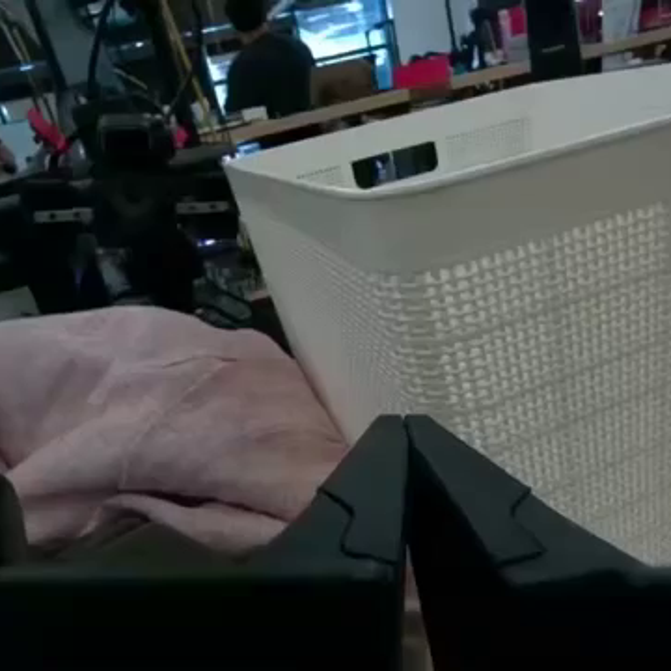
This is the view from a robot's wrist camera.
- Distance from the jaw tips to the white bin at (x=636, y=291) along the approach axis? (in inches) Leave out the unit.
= 3.7
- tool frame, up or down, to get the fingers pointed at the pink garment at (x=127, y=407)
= down
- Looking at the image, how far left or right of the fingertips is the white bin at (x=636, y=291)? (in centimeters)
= right by 8.4
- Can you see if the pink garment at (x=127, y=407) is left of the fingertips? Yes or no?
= yes
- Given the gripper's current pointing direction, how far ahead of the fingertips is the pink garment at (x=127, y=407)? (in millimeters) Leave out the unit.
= 228
